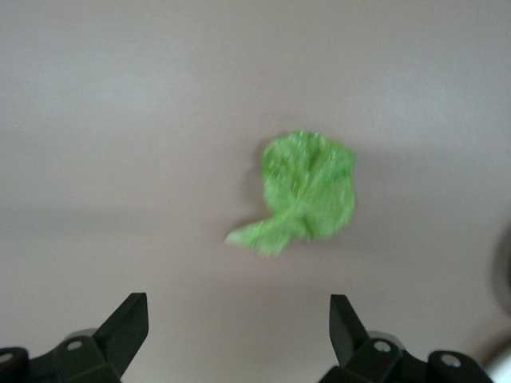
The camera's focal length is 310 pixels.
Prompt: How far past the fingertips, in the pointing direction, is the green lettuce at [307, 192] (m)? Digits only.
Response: 0.197

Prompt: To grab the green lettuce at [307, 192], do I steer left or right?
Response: right

